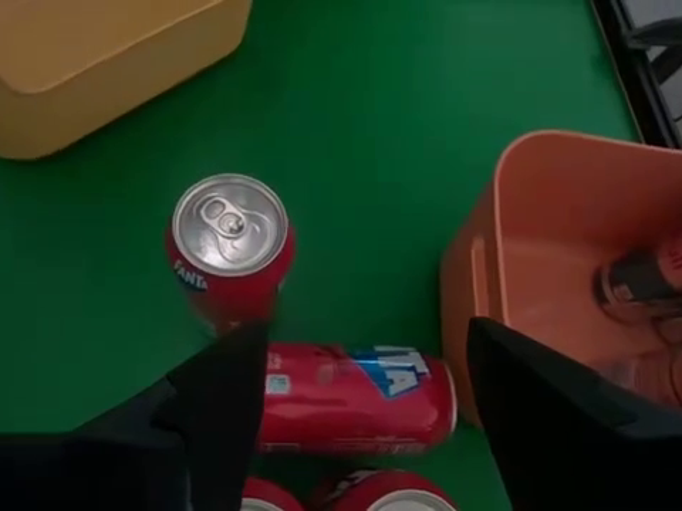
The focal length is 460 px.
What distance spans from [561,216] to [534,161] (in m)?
0.079

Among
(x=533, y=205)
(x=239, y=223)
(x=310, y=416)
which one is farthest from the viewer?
(x=533, y=205)

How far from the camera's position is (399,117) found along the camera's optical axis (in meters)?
0.423

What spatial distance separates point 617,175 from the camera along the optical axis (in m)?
0.317

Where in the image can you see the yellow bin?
(70,71)

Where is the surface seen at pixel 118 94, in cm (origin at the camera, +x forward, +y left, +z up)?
(32.8, 16.3, 11.8)

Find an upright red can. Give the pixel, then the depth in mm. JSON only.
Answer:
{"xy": [232, 247], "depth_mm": 217}

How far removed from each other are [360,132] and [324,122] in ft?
0.106

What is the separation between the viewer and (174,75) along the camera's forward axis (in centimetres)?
36.2

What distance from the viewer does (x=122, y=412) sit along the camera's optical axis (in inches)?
2.46

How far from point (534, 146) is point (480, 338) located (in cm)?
23.1

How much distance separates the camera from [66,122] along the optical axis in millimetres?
310

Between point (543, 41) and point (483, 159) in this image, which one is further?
point (543, 41)

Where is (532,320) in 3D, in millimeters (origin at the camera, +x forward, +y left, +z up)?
(370, -149, -51)

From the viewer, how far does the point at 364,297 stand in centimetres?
34.9

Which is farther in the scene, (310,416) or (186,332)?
(186,332)

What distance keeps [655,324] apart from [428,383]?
0.221 m

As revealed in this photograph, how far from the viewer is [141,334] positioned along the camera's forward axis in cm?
30.5

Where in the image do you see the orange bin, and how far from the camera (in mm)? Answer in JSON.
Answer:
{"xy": [537, 213], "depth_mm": 357}

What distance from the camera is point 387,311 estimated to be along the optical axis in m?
0.349
